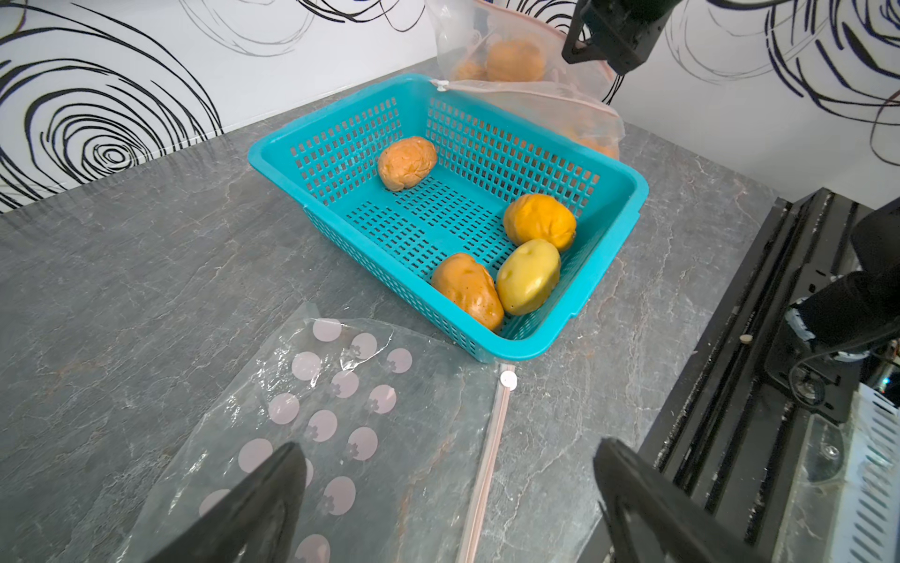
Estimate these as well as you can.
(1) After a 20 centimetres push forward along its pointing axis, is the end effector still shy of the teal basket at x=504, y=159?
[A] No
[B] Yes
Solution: B
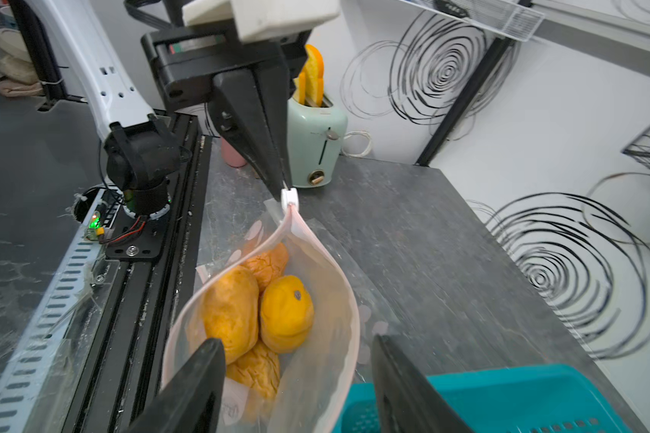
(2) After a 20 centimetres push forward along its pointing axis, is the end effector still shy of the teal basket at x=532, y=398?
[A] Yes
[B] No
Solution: B
